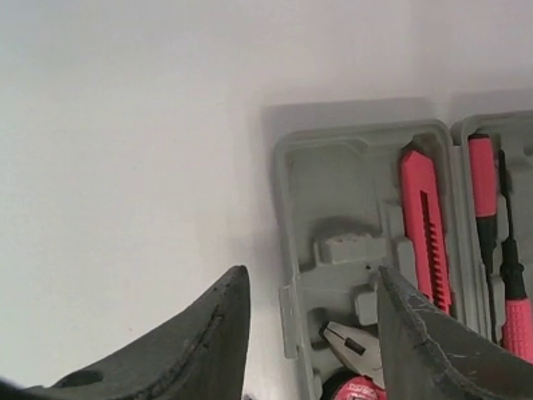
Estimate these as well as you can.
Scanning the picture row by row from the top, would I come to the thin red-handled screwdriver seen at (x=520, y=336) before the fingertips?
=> No.
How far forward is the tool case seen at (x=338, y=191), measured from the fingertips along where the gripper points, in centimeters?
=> 13.8
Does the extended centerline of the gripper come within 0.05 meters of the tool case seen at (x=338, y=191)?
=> No.
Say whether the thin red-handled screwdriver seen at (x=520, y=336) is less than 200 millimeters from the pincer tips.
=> No.
